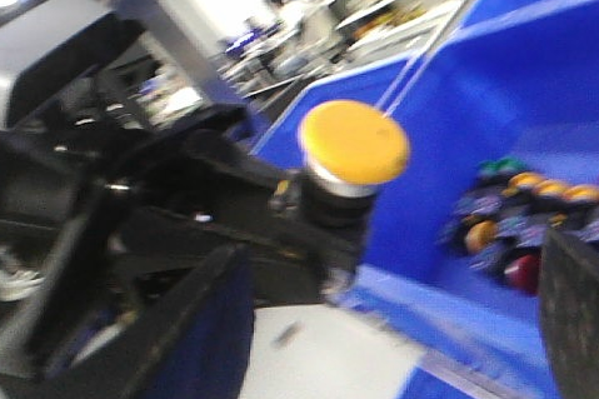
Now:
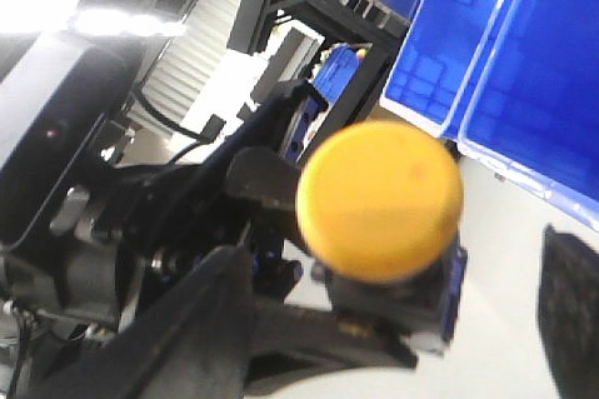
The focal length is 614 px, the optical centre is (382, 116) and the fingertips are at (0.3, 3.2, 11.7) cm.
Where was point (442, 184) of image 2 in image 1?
[399, 143]
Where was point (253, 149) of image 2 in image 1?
[210, 131]
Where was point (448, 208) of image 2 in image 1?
[401, 156]
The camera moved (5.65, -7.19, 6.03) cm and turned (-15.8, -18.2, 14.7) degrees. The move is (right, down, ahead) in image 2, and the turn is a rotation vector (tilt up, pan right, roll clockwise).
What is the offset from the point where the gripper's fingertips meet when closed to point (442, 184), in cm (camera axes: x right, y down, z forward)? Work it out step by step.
In image 1: (399, 143)
Lens distortion: small
Without the rotation = (399, 143) rotated by (15.8, 18.2, -14.7) degrees = (589, -65)
Shift in y = -65 - 184 = -249 px
Pixels from centre = -65 - 116 = -181 px
Depth = (focal length * move down - pixels from centre * move ahead) / shift = (614 * (-7.19) - (-181) * 6.03) / (-249) = (-4414.66 - (-1091.43)) / (-249) = -3323.23 / (-249) = 13.3 cm
Right of the camera = (x - centre x) * depth / focal length = (442 - 382) * 13.3 / 614 = 1.3 cm
Down from the camera = (y - centre y) * depth / focal length = (184 - 116) * 13.3 / 614 = 1.5 cm
Offset = (right, down, depth) - fingertips = (1.3, 1.5, 13.3) - (0.3, 3.2, 11.7) = (1.0, -1.7, 1.6) cm
Between the fingers? no
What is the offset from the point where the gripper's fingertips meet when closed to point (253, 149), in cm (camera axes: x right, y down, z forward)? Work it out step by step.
In image 1: (210, 131)
Lens distortion: small
Without the rotation = (210, 131) rotated by (15.8, 18.2, -14.7) degrees = (394, -20)
Shift in y = -20 - 149 = -169 px
Pixels from centre = -20 - 116 = -136 px
Depth = (focal length * move down - pixels from centre * move ahead) / shift = (614 * (-7.19) - (-136) * 6.03) / (-169) = (-4414.66 - (-820.08)) / (-169) = -3594.58 / (-169) = 21.3 cm
Right of the camera = (x - centre x) * depth / focal length = (253 - 382) * 21.3 / 614 = -4.5 cm
Down from the camera = (y - centre y) * depth / focal length = (149 - 116) * 21.3 / 614 = 1.1 cm
Offset = (right, down, depth) - fingertips = (-4.5, 1.1, 21.3) - (0.3, 3.2, 11.7) = (-4.8, -2.1, 9.6) cm
Between the fingers? no
